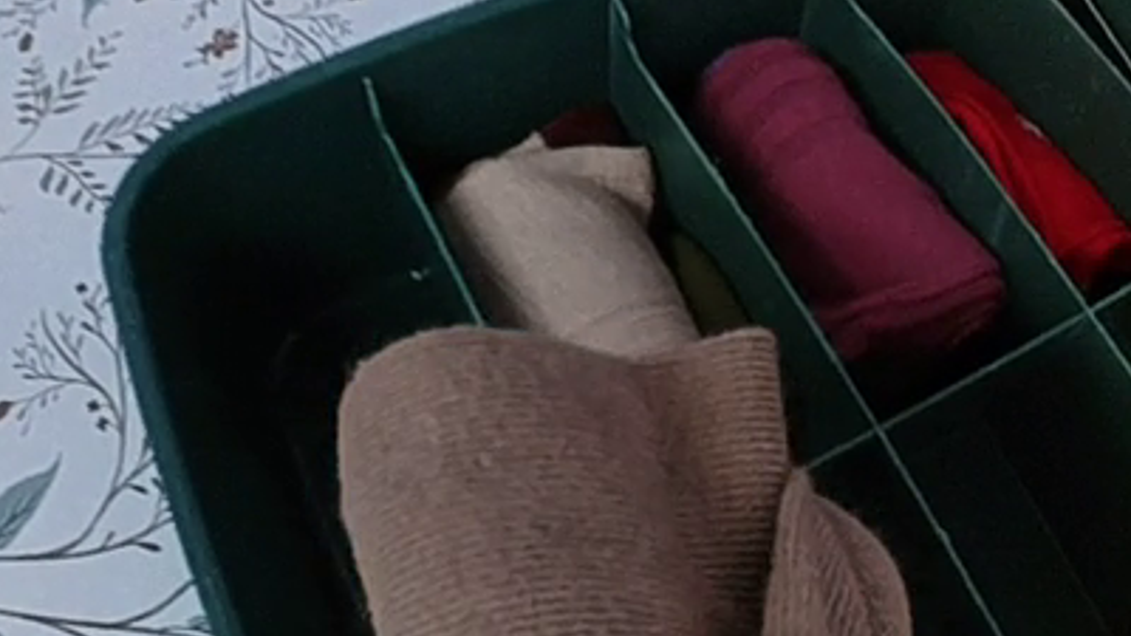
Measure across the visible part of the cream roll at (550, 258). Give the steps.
Real size ≈ 4.1 cm
Endpoints: (475, 279), (650, 231)
Size in the image = √((650 - 475)² + (279 - 231)²) = 181 px
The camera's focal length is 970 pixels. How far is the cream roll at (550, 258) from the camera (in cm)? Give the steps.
Distance = focal length × real size / size in the image = 970 × 4.1 / 181 = 22.0 cm
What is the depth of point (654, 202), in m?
0.227
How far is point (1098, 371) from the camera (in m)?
0.198
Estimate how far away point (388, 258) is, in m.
0.248
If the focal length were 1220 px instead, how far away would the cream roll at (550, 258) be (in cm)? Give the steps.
Distance = focal length × real size / size in the image = 1220 × 4.1 / 181 = 27.6 cm
